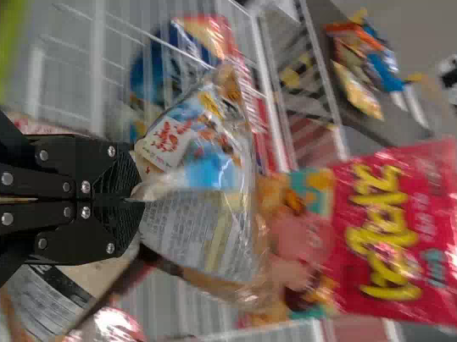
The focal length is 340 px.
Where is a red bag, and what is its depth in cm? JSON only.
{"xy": [409, 261], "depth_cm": 27.2}
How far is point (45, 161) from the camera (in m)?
0.11
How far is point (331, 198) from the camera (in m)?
0.31
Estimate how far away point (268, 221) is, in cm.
32.9
